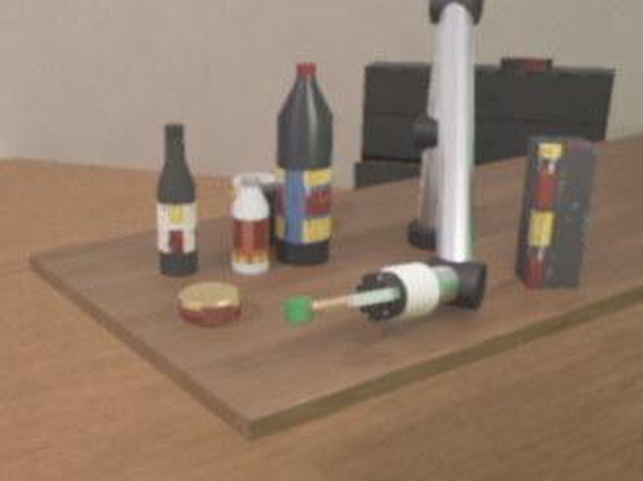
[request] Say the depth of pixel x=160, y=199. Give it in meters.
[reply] 1.27 m.
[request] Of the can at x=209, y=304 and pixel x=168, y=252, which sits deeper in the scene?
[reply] Pixel x=168, y=252.
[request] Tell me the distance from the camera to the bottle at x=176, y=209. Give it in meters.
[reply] 1.26 m.
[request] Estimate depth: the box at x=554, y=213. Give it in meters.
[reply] 1.25 m.
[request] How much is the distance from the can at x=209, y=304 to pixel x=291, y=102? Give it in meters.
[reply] 0.36 m.
